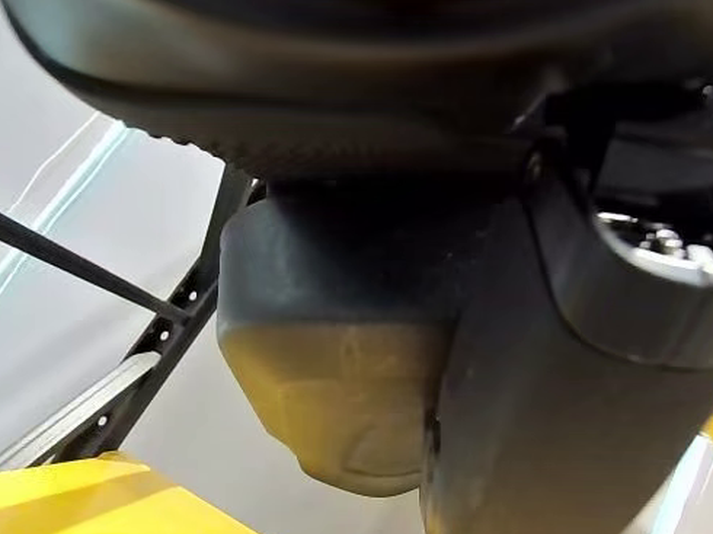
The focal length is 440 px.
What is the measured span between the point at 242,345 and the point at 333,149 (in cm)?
4.1

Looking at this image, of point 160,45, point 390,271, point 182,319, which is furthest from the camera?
point 182,319

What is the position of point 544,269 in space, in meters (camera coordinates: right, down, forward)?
(0.026, 0.000, 0.060)

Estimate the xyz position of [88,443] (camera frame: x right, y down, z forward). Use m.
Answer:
(-0.318, 0.211, 0.567)

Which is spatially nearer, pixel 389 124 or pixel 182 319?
pixel 389 124

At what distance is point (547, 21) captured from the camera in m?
0.05

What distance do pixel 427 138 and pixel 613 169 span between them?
1.02 inches

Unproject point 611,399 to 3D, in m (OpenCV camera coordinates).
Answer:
(0.038, 0.020, 0.062)

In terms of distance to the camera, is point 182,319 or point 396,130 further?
point 182,319

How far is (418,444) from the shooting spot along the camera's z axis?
0.323 feet

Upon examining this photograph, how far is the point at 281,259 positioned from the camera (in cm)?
8.4

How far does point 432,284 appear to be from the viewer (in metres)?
0.08

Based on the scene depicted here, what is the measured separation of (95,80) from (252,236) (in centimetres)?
3.4

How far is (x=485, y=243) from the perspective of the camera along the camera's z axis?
74 mm

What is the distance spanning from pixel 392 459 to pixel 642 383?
0.204ft

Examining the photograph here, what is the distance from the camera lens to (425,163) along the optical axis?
68 millimetres

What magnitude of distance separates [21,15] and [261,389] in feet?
0.22

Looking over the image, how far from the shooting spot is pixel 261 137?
0.07 metres

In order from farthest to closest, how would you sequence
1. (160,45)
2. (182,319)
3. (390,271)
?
(182,319) → (390,271) → (160,45)

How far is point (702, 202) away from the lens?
0.188ft

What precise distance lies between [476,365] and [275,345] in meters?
0.04

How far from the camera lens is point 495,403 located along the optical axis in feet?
0.23
